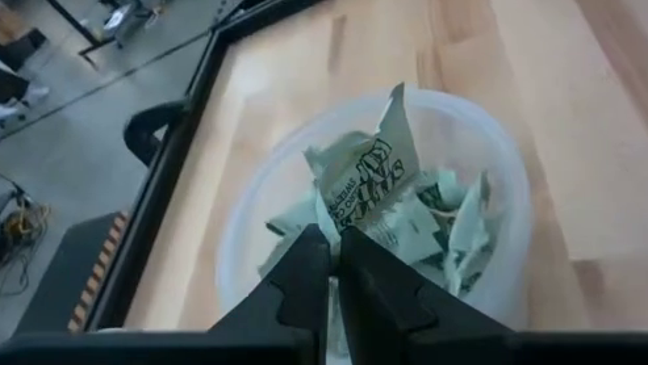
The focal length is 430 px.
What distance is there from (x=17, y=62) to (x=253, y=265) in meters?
4.92

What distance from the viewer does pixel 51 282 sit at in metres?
1.97

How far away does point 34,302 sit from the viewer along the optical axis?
1.95 meters

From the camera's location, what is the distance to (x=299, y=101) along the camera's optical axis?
0.35 meters

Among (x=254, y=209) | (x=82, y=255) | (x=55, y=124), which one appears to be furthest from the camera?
(x=55, y=124)

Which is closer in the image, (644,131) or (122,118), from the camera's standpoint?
(644,131)

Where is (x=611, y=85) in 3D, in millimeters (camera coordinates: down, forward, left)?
(-49, 221, -144)

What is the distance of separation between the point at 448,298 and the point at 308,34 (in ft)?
1.25

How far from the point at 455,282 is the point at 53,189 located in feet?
10.23

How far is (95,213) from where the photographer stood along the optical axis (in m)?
2.21

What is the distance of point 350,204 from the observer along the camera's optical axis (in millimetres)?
122

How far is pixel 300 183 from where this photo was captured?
0.17 metres

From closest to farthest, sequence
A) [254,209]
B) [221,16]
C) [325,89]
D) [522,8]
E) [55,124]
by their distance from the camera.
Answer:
1. [254,209]
2. [522,8]
3. [325,89]
4. [221,16]
5. [55,124]

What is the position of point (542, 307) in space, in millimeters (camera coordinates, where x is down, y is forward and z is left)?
(50, 177, -87)

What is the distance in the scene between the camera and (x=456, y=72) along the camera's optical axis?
280 millimetres

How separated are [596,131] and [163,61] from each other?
3.28m

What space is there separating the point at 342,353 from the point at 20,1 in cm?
497.1

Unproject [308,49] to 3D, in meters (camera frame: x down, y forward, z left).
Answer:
(-0.125, 0.395, 0.016)

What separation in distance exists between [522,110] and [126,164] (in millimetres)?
2474

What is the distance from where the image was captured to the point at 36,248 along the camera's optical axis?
228.8 centimetres

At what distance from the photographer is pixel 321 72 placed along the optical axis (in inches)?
14.14

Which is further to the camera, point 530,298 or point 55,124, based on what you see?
point 55,124

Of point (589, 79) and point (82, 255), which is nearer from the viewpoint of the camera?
point (589, 79)
